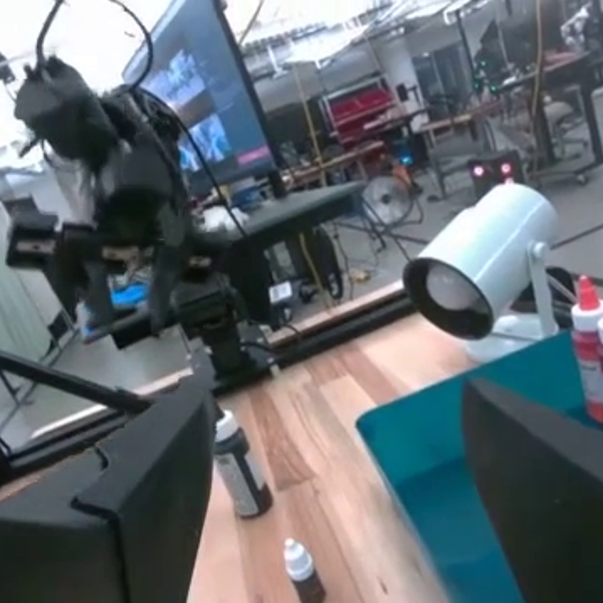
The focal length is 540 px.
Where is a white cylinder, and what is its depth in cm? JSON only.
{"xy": [466, 276], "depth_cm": 51.6}
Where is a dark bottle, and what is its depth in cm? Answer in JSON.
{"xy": [303, 571], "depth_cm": 35.9}
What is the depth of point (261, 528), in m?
0.466
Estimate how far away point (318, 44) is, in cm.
448.2
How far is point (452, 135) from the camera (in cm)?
471.8
